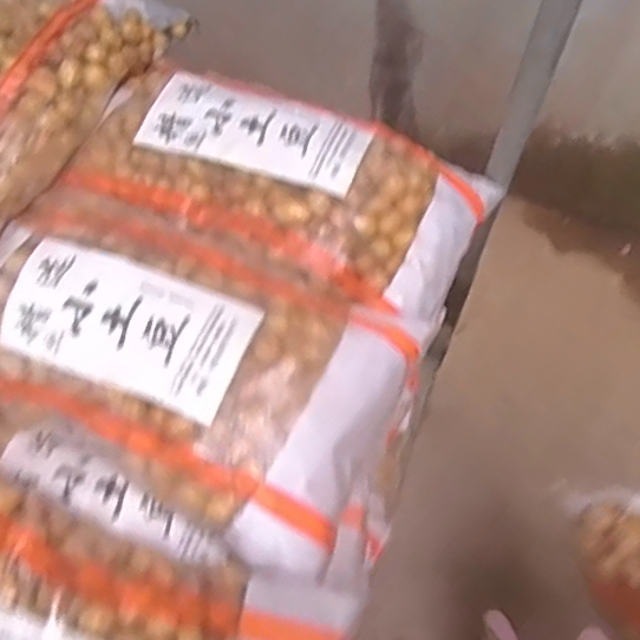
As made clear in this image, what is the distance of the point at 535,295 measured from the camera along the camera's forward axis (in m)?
1.62

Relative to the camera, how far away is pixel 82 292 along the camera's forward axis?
743 millimetres

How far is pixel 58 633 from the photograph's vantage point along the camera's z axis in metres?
0.56

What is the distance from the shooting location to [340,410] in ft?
2.36

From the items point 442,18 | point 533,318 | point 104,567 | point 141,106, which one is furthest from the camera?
point 533,318

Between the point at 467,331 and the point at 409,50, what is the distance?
0.62 meters

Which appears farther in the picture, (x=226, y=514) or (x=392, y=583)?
(x=392, y=583)

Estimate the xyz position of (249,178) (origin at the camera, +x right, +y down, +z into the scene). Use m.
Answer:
(-0.088, -0.176, 0.846)

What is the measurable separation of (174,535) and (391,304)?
0.36m

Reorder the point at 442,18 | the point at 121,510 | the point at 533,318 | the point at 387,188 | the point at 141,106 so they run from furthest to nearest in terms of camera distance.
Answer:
the point at 533,318, the point at 442,18, the point at 141,106, the point at 387,188, the point at 121,510

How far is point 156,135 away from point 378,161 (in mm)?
289

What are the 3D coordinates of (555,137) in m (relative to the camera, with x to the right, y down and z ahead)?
(0.502, -0.392, 1.505)

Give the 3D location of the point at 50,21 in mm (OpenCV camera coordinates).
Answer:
(-359, -396, 884)

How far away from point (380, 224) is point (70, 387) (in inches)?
16.16

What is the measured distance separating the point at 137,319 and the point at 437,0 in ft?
3.15

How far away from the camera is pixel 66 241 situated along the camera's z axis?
77.6 centimetres

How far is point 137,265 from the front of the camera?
0.76 m

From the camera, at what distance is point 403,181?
861 mm

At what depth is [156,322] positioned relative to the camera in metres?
0.72

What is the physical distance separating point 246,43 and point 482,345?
878mm

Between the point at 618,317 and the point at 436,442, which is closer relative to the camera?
the point at 436,442

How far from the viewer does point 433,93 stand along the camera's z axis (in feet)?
4.94

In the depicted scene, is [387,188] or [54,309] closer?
[54,309]
